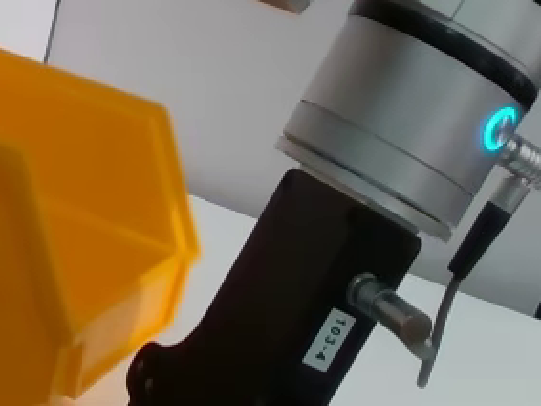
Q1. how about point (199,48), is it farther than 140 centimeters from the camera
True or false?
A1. false

